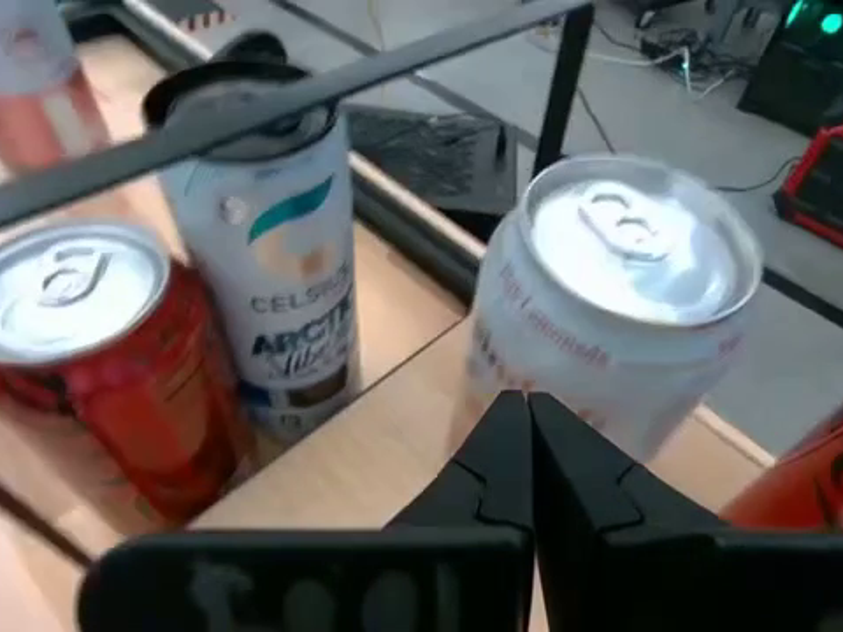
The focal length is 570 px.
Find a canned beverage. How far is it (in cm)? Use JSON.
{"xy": [92, 359], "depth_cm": 14.6}
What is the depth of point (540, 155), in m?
0.225
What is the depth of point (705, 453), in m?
0.234
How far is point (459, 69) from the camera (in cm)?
222.5
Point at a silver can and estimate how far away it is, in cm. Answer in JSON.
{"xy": [260, 195], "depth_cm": 15.7}
